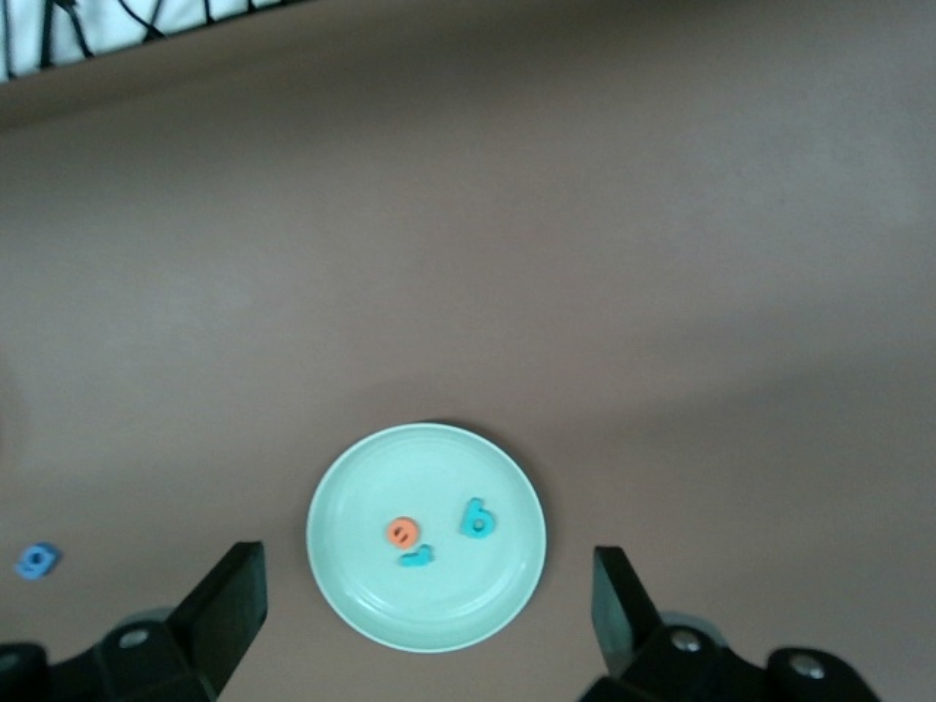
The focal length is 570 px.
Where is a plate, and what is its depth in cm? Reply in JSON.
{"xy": [427, 525], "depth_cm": 49.1}
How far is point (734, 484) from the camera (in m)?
0.484
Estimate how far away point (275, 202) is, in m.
0.473
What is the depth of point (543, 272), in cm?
47.2
